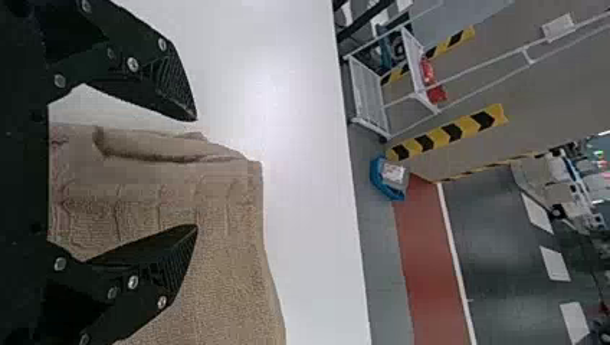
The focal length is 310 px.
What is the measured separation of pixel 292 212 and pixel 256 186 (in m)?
0.089

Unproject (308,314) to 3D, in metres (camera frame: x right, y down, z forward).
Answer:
(-0.001, 0.157, 0.342)

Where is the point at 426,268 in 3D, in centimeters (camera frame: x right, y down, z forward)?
(85.8, 71.3, 228.5)

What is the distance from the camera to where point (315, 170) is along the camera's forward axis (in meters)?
0.425

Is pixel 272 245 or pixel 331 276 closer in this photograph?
pixel 272 245

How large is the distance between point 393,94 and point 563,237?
7.510 metres

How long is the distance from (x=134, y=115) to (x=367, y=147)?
2.018 meters

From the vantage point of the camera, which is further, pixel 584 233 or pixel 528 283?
pixel 584 233

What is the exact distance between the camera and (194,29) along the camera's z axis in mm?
356

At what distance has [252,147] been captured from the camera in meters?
0.359

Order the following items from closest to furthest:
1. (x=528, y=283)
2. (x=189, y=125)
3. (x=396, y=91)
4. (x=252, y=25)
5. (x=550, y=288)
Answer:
(x=189, y=125) < (x=252, y=25) < (x=396, y=91) < (x=528, y=283) < (x=550, y=288)

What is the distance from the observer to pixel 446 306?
91.25 inches

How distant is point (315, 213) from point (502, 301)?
3655 mm

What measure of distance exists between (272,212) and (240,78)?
16.8 cm

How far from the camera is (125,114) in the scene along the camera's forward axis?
0.269m

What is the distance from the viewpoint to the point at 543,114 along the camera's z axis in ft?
5.999

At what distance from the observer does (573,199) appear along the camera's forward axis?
6.785 meters

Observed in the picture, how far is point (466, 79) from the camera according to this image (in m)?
2.014

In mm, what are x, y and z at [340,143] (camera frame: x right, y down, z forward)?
(47, -44, 486)

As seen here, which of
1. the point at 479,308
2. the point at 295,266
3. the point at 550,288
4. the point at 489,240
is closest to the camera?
the point at 295,266

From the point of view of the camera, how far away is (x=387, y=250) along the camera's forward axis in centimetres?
200.3

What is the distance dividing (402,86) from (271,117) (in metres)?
2.187

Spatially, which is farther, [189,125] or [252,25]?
[252,25]
